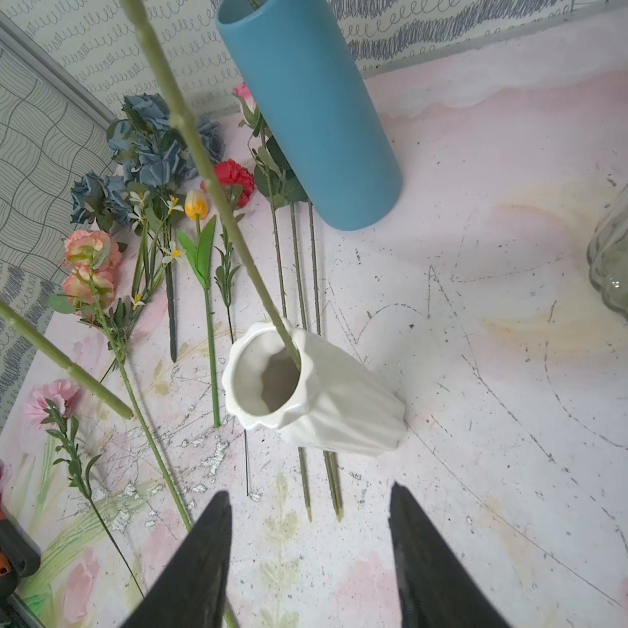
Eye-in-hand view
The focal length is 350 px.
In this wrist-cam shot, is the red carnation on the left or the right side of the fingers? left
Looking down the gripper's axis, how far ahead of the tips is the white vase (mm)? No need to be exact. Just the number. 75
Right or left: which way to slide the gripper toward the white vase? right
